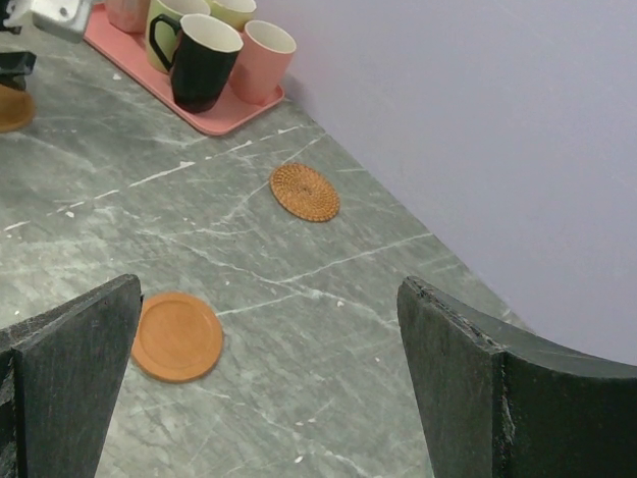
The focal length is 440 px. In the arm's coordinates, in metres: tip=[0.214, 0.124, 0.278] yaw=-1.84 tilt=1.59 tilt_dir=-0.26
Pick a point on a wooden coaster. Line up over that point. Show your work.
Wooden coaster: pixel (179, 332)
Going straight down, the gripper lands at: (138, 471)
Offset right in the image ≈ 0.013 m
Offset up in the image ≈ 0.120 m
Image right, in the arm's axes = (cos(yaw), sin(yaw)) = (cos(-1.84), sin(-1.84)) = (-0.266, -0.964)
Image up, in the arm's axes = (-sin(yaw), cos(yaw)) = (0.964, -0.266)
Move = offset right × image right + offset up × image up = 0.013 × (-0.266, -0.964) + 0.120 × (0.964, -0.266) = (0.112, -0.044) m
Target = tip + move = (0.214, 0.124) + (0.112, -0.044) = (0.326, 0.080) m
Length of the move = √(0.112² + (-0.044)²) = 0.120 m
Lined up before moving (within 0.02 m)? 0.120 ≥ 0.02, so no
